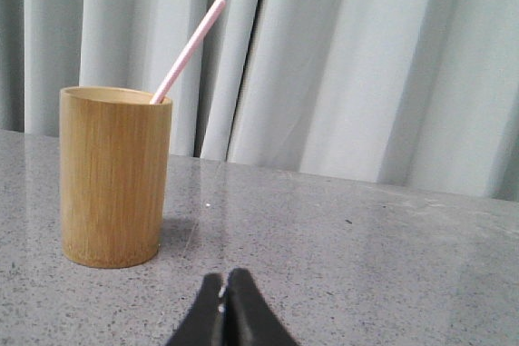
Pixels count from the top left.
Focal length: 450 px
The width across the tan bamboo cylinder holder near (114, 134) works out to 3 inches.
End to end, the tan bamboo cylinder holder near (114, 134) spans about 6 inches.
Ranking the pale pink chopstick near (220, 3) and the tan bamboo cylinder holder near (114, 134) by depth, the farther comes out as the pale pink chopstick.
The real-world distance between the pale pink chopstick near (220, 3) and the tan bamboo cylinder holder near (114, 134) is approximately 6 inches.
